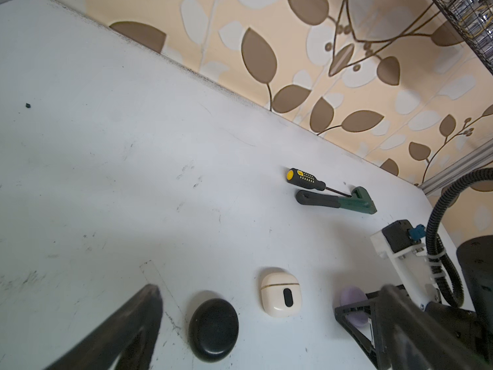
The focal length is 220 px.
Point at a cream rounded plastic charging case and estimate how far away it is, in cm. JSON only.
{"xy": [281, 292], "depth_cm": 26.3}
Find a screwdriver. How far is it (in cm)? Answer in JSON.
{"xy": [300, 178], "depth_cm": 41.0}
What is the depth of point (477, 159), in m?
0.725
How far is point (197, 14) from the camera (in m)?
0.433
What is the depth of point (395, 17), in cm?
45.2
